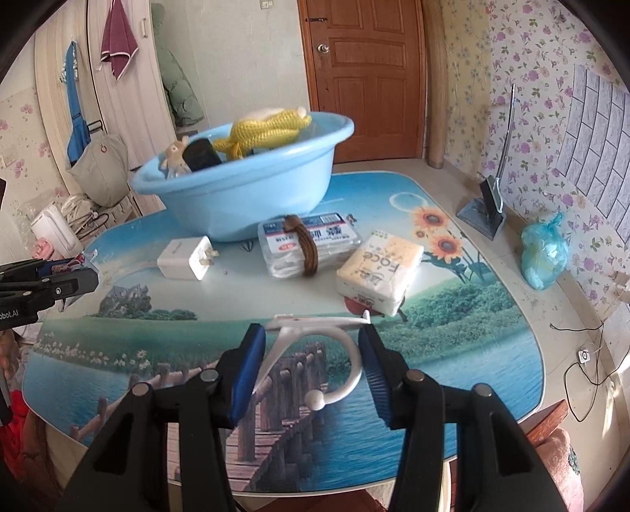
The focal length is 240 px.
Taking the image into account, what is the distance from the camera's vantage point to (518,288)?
0.753 m

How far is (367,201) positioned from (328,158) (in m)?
0.080

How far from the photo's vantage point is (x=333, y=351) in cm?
14.6

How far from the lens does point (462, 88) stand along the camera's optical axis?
1.026 meters

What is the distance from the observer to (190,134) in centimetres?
110.0

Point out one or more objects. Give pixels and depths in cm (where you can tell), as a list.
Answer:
- picture-printed table [472,335]: 13.7 cm
- blue bag [545,252]
- white plastic hook [356,361]: 11.1 cm
- white charger [187,258]: 19.0 cm
- dustpan [484,212]: 109.0 cm
- tissue pack [380,271]: 16.1 cm

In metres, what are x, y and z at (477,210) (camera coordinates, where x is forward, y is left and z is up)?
(1.111, -0.933, 0.311)

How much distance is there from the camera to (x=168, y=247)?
0.208m

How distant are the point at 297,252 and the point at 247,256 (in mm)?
70

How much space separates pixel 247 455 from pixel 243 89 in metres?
1.693

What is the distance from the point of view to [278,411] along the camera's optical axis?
0.394 ft

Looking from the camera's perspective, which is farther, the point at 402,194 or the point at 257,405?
the point at 402,194

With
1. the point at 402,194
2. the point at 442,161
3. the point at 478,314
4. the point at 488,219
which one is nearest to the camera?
the point at 478,314

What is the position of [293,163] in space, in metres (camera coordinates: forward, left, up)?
(0.177, 0.014, 0.080)

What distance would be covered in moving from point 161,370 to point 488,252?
4.060ft

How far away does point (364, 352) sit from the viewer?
0.103m

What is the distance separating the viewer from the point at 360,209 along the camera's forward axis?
263mm

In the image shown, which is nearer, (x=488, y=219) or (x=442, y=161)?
(x=488, y=219)
